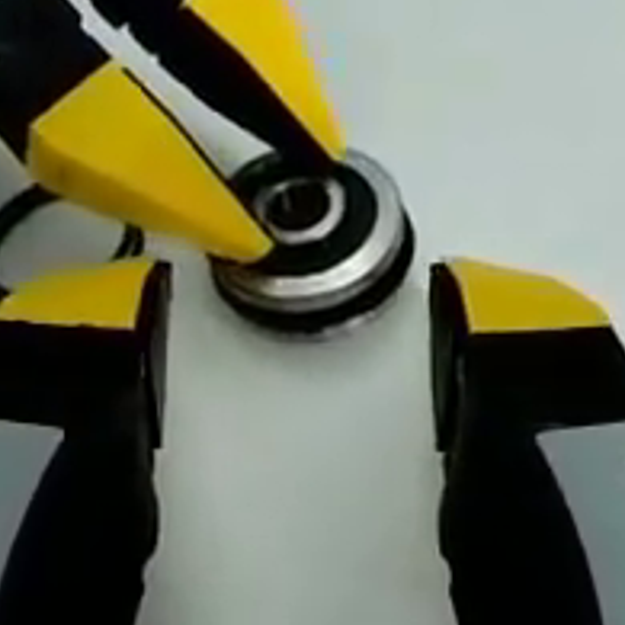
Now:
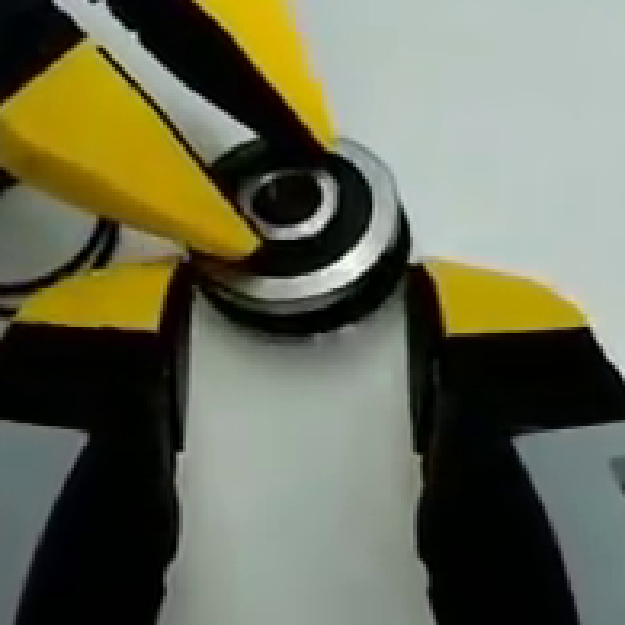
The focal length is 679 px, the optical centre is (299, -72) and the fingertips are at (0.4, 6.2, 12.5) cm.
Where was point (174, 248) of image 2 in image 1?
[189, 252]
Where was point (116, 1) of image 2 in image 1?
[138, 26]
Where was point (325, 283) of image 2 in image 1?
[332, 282]
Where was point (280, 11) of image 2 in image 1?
[291, 33]
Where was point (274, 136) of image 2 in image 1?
[287, 149]
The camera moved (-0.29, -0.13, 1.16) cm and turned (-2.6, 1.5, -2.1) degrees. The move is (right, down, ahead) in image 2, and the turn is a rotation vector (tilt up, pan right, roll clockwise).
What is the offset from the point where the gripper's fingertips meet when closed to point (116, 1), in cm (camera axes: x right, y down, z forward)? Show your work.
Same point in image 1: (138, 26)
Lens distortion: too large to triangulate
Depth by eye ≈ 13.5 cm
Right of the camera = (x − centre x) × depth / focal length = (116 − 299) × 13.5 / 679 = -3.6 cm
Down from the camera = (y − centre y) × depth / focal length = (1 − (-72)) × 13.5 / 679 = 1.5 cm
From the fingertips = (right, down, depth) − fingertips = (-3.6, 1.5, 13.5) − (0.4, 6.2, 12.5) = (-4.0, -4.7, 1.0) cm
Between the fingers? no
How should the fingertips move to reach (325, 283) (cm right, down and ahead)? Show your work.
Same point in image 1: (332, 282)
Lens distortion: large, but it has little effect on this depth
With the camera's turn undone = (332, 282) rotated by (2.6, -1.5, 2.1) degrees = (302, 244)
Shift in y = 244 − 283 = -39 px
Pixels from centre = 244 − (-72) = 316 px
Depth = (focal length × move down − pixels from centre × move ahead) / shift = (679 × (-0.13) − 316 × 1.16) / (-39) = (-88.27 − 366.56) / (-39) = -454.83 / (-39) = 11.7 cm
Right of the camera ≈ 0.5 cm
Down from the camera ≈ 6.8 cm
From the fingertips = (right, down, depth) − fingertips = (0.5, 6.8, 11.7) − (0.4, 6.2, 12.5) = (0.1, 0.6, -0.8) cm
Between the fingers? yes
